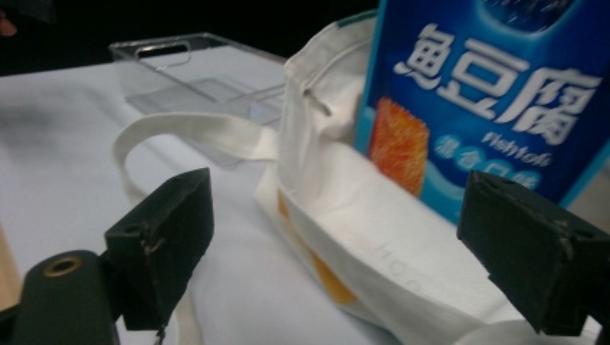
> depth from camera for the spot at (242,66)
(in m)
About 0.629 m
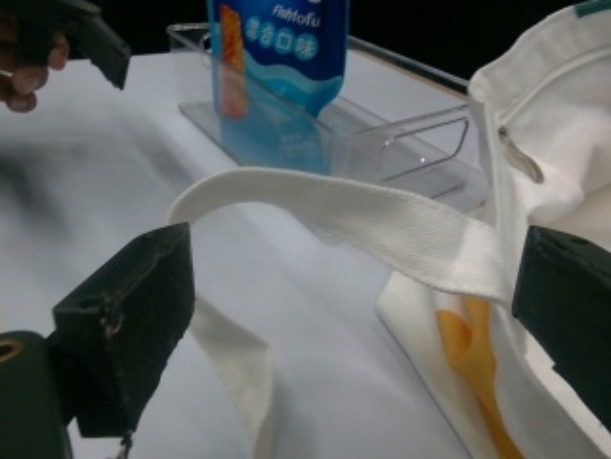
> depth from camera for the spot at (296,308)
(in m)
About 0.228 m
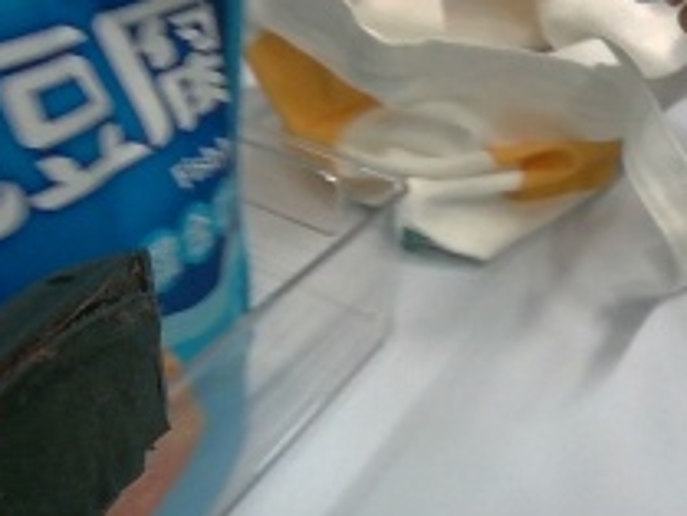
> depth from camera for the spot at (544,455)
(in m)
About 0.272 m
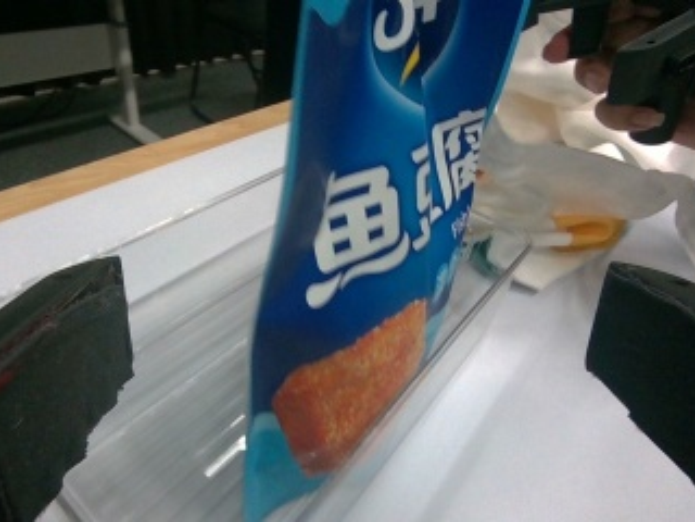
> depth from camera for the spot at (16,157)
(in m)
About 1.538 m
